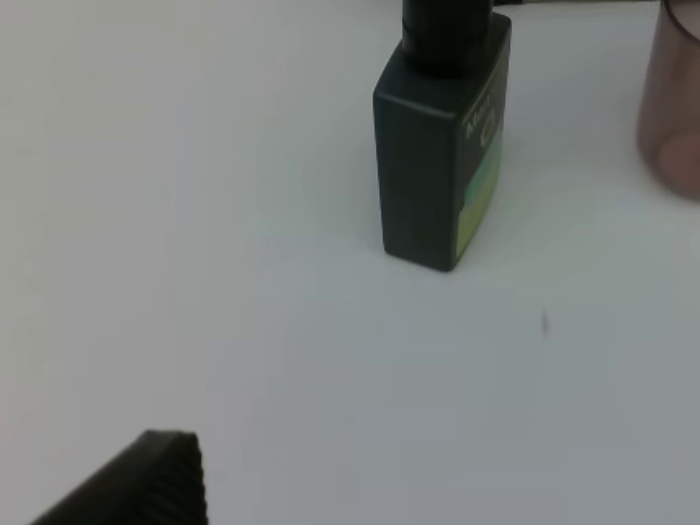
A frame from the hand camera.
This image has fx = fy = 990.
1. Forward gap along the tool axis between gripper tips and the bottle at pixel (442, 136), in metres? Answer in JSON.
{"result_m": 0.228}
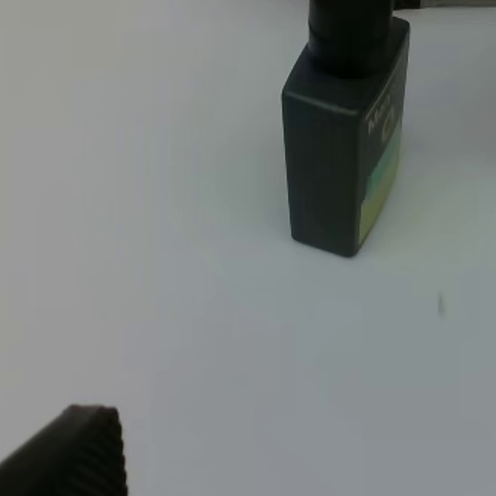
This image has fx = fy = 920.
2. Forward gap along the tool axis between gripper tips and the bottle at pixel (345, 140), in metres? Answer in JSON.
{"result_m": 0.230}
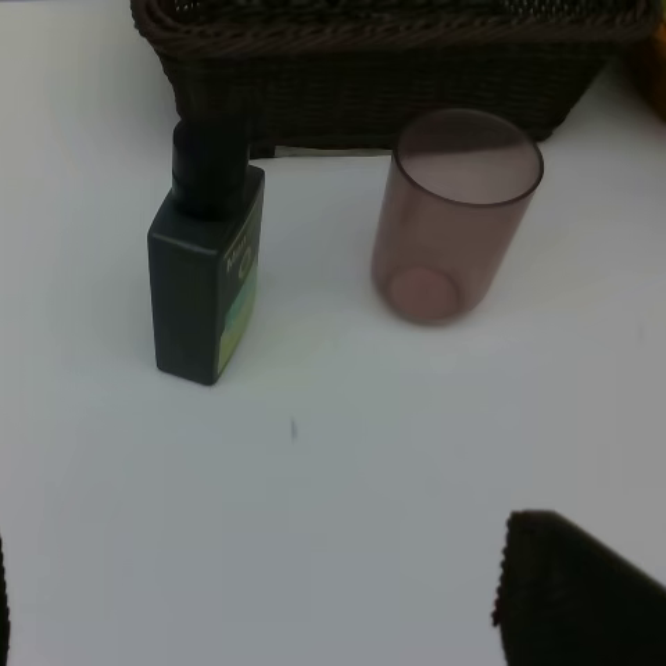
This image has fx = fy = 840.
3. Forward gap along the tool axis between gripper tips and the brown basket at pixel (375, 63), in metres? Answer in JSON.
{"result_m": 0.383}
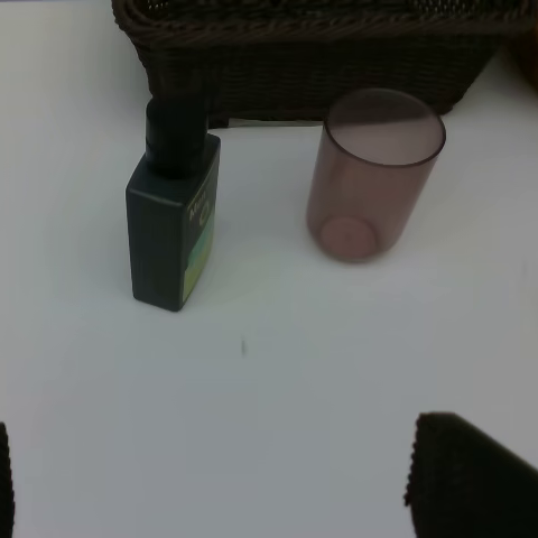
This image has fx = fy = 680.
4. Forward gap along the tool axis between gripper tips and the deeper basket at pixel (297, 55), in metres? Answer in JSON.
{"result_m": 0.385}
